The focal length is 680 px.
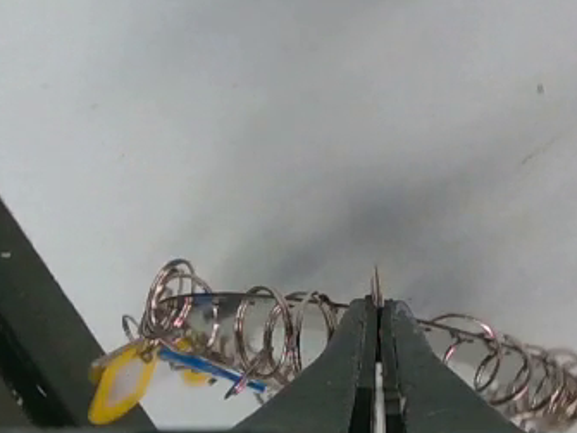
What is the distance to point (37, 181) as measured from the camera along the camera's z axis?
329 millimetres

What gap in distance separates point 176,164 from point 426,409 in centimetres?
26.1

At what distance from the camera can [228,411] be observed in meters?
0.329

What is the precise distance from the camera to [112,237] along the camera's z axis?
329 mm

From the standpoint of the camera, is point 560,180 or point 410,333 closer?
point 410,333

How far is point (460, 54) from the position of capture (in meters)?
0.331

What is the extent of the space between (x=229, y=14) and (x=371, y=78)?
0.074 m

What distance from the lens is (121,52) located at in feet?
1.083

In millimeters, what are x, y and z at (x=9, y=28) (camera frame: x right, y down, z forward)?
(-126, -86, 330)

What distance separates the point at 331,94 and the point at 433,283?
105 mm

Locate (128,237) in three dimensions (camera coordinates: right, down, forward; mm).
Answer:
(-74, 10, 329)

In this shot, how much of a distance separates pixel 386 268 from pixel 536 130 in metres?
0.104

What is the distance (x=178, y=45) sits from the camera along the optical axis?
13.00 inches

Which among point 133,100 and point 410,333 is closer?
point 410,333

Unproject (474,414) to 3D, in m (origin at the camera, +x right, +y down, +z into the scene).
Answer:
(0.023, 0.024, 0.079)

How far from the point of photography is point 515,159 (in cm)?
32.9

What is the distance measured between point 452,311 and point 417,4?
153 mm

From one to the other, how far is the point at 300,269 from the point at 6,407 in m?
0.147

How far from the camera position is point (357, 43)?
33.0 centimetres

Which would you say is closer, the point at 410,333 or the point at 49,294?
the point at 410,333

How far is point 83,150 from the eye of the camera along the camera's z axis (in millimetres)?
329
